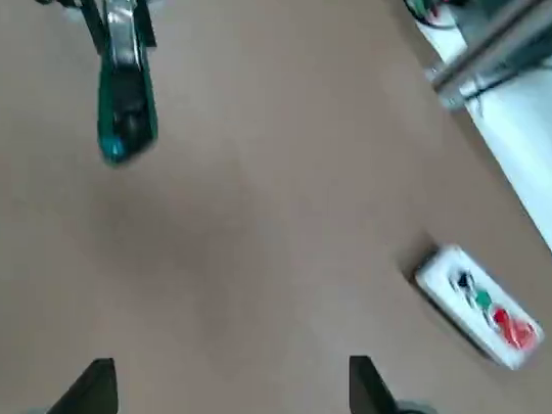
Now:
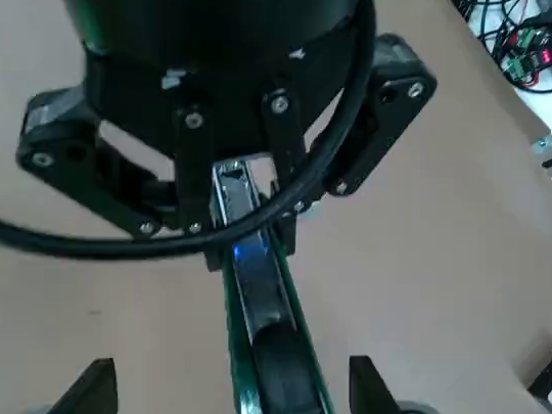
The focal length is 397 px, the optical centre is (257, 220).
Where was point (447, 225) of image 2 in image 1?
[347, 138]
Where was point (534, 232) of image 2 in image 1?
[421, 147]
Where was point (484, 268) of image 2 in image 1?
[376, 176]
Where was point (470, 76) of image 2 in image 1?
[377, 8]
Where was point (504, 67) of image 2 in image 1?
[409, 4]
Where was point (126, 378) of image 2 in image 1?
[54, 263]
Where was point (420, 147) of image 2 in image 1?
[328, 69]
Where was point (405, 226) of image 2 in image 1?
[310, 137]
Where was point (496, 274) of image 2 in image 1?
[386, 181]
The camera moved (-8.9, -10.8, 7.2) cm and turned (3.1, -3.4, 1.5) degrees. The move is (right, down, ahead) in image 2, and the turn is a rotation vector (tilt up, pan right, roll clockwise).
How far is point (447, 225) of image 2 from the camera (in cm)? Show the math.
Match in image 1: (347, 138)
Lens distortion: small
Without the rotation = (347, 138) rotated by (-3.1, 3.4, -1.5) degrees = (369, 156)
Parallax in x = 369 - 447 = -78 px
Pixels from centre = 369 - 257 = 112 px
Depth = (focal length × move right - pixels from centre × move ahead) / parallax = (397 × (-8.9) - 112 × 7.2) / (-78) = (-3533.3 - 806.4) / (-78) = -4339.7 / (-78) = 55.6 cm
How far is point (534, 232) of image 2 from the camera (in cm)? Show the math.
Match in image 1: (421, 147)
Lens distortion: small
Without the rotation = (421, 147) rotated by (-3.1, 3.4, -1.5) degrees = (446, 163)
Parallax in x = 446 - 534 = -88 px
Pixels from centre = 446 - 257 = 189 px
Depth = (focal length × move right - pixels from centre × move ahead) / parallax = (397 × (-8.9) - 189 × 7.2) / (-88) = (-3533.3 - 1360.8) / (-88) = -4894.1 / (-88) = 55.6 cm
